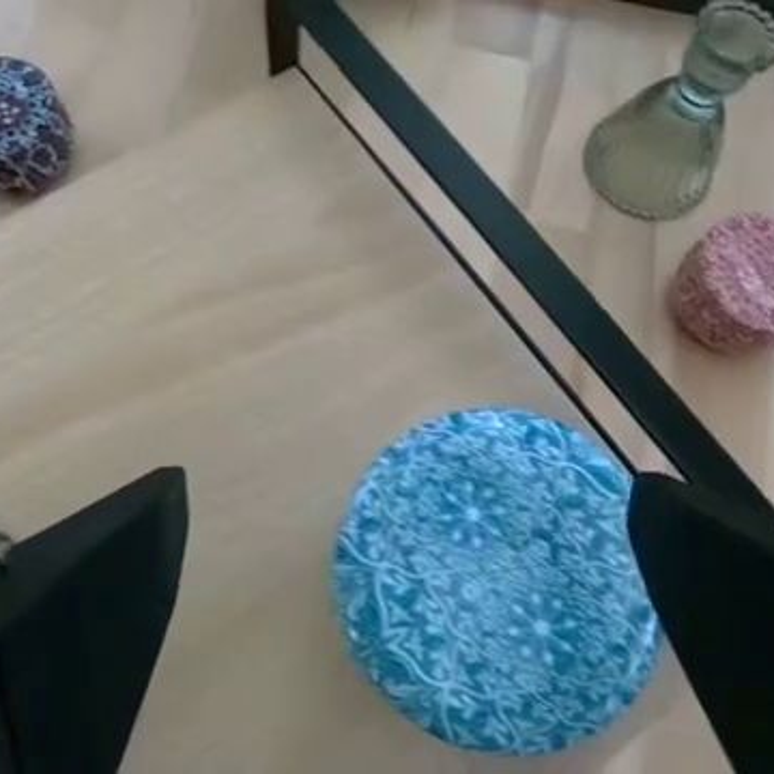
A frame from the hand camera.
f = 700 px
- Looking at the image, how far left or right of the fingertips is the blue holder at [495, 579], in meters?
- Right: 0.016 m
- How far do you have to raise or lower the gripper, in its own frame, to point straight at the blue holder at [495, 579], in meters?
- Down: 0.022 m
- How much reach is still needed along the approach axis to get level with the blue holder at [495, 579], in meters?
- 0.012 m
